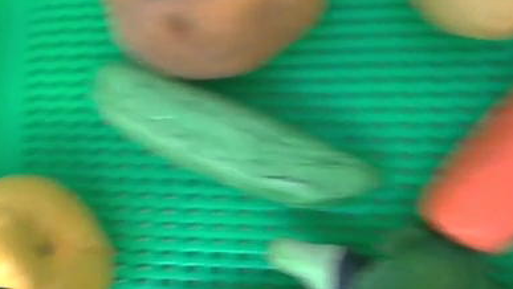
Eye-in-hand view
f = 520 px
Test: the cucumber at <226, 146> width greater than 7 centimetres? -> No
